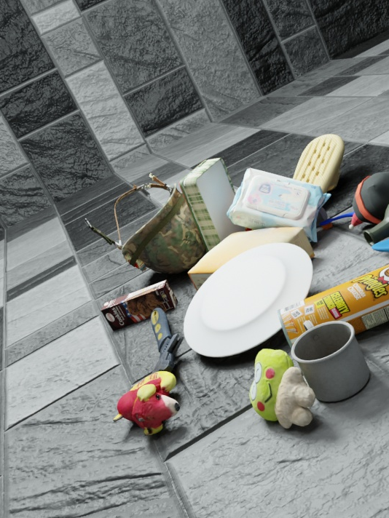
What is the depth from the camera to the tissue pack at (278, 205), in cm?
130.7
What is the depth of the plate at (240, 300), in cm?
108.4
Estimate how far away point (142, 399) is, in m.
0.938
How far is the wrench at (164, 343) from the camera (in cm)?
116.9
